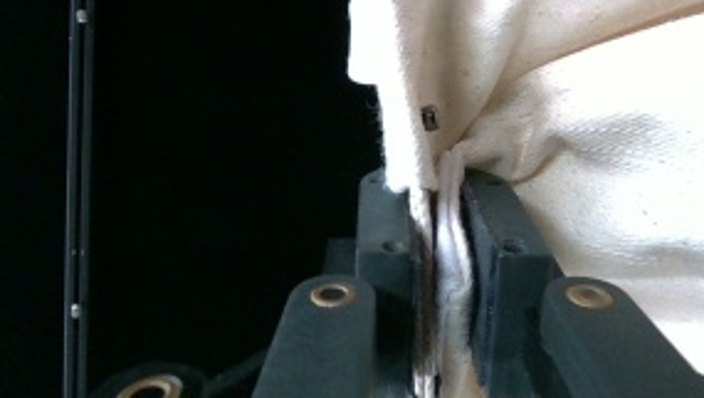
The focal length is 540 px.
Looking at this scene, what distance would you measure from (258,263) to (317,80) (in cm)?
40.7

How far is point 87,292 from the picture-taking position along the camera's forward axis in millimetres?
1041

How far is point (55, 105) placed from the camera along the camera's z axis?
996 mm

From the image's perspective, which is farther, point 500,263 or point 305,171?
point 305,171

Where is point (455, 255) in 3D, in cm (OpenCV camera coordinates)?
(1.7, 0.9, 8.8)

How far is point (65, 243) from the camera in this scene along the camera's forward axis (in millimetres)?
1022

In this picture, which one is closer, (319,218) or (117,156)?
(117,156)

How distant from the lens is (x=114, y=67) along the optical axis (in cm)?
102.3

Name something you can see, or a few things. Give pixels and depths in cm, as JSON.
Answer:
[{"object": "cream cloth", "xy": [663, 105], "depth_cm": 11.6}]

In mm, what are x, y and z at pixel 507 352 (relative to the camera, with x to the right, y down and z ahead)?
(24, 24, 82)

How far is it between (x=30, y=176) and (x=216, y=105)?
352 millimetres

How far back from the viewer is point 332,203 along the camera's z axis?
118.1 centimetres

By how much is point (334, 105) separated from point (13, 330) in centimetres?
73.7

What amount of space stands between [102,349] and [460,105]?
3.637ft

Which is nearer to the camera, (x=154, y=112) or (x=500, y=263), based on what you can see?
(x=500, y=263)

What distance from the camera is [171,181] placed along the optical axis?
1.074 m

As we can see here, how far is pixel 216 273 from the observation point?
1.116m

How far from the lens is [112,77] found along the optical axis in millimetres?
1023
